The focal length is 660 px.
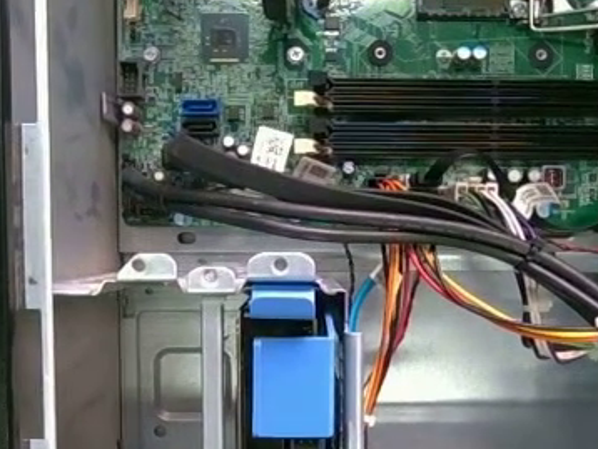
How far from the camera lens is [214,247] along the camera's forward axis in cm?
31.6

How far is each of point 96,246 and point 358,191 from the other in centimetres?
11.2

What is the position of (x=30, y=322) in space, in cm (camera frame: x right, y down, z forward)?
(-6.5, 2.4, 15.8)

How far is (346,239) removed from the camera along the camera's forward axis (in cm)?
24.2

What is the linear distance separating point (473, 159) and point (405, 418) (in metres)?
0.131

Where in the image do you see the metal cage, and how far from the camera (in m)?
(162, 381), 0.322 m

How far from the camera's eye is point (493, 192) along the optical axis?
28.7 centimetres

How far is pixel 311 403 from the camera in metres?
0.168

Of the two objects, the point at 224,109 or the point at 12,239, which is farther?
the point at 224,109

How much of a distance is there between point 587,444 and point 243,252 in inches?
7.86

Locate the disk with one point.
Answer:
(288, 388)

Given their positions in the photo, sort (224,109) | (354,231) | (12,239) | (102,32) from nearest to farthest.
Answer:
(12,239), (354,231), (102,32), (224,109)

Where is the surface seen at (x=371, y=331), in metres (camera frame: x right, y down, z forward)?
(0.036, 0.054, 0.327)

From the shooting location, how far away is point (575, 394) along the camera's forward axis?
32.7 centimetres

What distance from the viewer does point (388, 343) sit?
10.20 inches

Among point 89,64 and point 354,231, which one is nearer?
point 354,231

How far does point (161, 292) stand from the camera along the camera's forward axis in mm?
323

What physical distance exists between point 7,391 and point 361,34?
228 millimetres

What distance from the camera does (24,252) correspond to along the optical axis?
6.22 inches
